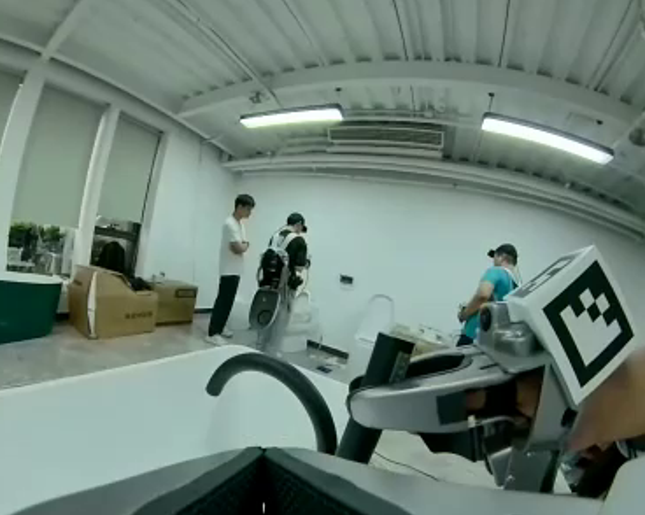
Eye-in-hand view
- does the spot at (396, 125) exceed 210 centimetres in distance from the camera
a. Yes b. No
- a.
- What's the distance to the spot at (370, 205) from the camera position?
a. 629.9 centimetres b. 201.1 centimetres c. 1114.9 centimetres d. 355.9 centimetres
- d.
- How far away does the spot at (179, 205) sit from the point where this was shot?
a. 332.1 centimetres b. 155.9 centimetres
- a.
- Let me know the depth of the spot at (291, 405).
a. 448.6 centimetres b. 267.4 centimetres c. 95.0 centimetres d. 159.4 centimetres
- c.
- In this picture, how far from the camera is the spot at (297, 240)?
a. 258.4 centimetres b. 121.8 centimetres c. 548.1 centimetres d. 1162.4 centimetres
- a.
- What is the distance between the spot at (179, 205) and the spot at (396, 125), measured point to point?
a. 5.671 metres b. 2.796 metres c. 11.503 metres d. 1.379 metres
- b.
